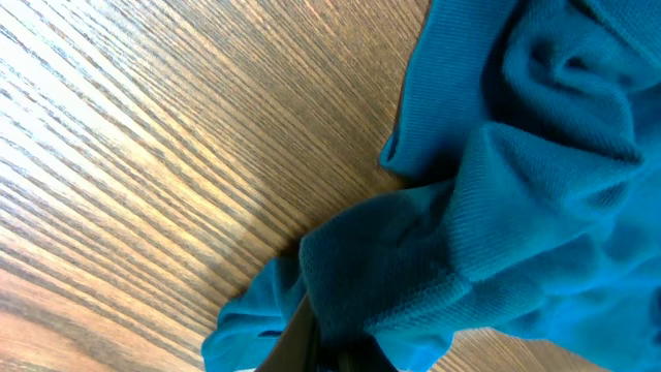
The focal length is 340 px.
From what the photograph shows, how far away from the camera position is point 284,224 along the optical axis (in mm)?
165

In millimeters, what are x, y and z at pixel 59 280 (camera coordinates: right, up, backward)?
(-122, -42, -148)

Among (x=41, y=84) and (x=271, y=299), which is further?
(x=271, y=299)

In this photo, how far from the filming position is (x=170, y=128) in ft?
0.43

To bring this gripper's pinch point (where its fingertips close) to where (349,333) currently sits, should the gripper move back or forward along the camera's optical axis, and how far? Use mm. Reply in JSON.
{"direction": "back", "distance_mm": 28}

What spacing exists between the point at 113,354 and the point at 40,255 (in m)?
0.07

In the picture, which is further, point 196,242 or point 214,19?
point 196,242

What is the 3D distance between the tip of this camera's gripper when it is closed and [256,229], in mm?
77

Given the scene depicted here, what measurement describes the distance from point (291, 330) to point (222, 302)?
124 mm

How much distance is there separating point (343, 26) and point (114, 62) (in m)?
0.08

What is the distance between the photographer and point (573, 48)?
0.14m

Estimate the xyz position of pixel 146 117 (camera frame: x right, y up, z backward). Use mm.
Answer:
(-71, 26, -127)

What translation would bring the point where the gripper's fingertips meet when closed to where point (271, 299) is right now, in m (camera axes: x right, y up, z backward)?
(-0.029, -0.021, -0.068)

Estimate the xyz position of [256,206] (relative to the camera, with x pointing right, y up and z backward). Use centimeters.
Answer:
(-3.5, -0.9, -15.7)

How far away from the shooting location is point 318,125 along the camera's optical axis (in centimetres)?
14.6

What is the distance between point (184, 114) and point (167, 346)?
5.17 inches

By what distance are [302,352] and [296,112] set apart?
0.10m

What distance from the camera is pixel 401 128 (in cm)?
15.6

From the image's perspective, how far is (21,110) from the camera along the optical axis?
115mm

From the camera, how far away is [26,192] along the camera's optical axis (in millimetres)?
128

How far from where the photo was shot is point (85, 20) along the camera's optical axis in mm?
109

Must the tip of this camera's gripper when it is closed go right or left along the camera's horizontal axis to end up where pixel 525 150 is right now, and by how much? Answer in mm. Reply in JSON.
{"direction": "right", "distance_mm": 79}

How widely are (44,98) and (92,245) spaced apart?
0.06 metres

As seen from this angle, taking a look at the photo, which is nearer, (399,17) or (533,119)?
(399,17)

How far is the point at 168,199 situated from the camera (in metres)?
0.14
